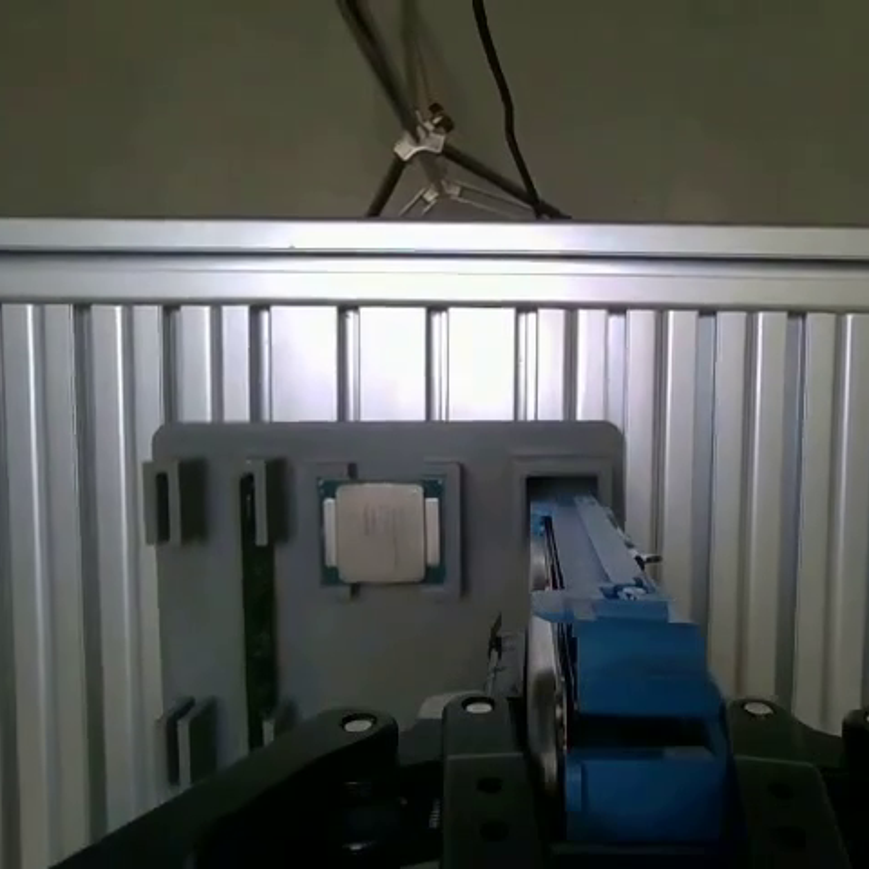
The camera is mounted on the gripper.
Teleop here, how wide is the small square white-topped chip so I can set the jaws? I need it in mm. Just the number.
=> 42
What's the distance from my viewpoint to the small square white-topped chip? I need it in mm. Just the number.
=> 301
